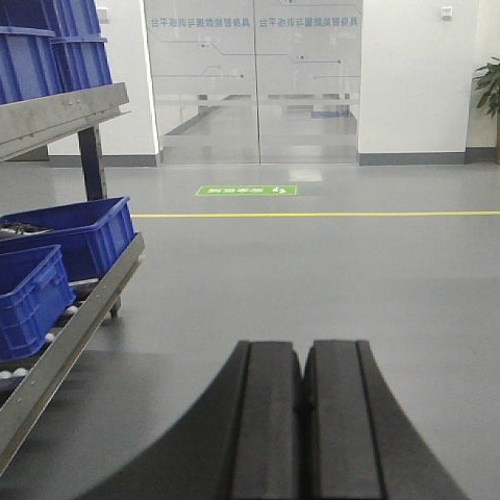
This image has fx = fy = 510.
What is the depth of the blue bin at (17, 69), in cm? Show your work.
Actual span ≈ 14.6 cm
Edges: (17, 28), (17, 100)
Apparent span = 100 - 28 = 72 px
Depth = focal length * actual span / apparent span = 510 * 14.6 / 72 = 103.4 cm
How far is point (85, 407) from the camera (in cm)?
153.4
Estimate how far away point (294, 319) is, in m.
2.008
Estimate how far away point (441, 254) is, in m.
2.615
